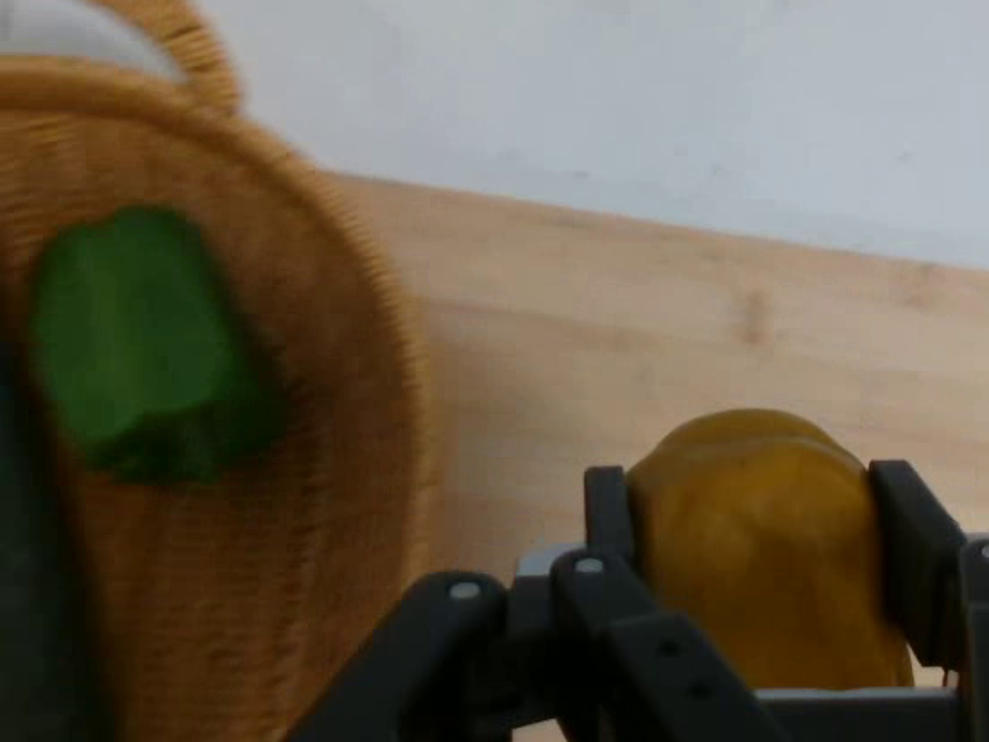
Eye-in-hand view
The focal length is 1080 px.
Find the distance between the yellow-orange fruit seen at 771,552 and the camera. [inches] 6.7 inches or so.
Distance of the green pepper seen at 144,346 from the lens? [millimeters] Approximately 338 millimeters.
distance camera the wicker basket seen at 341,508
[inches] Looks like 14.8 inches.
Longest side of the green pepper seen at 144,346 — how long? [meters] Around 0.093 meters long.
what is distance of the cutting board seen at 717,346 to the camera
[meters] Depth: 0.393 meters.
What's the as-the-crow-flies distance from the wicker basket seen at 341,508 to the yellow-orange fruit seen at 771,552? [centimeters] Roughly 23.5 centimeters in a straight line.
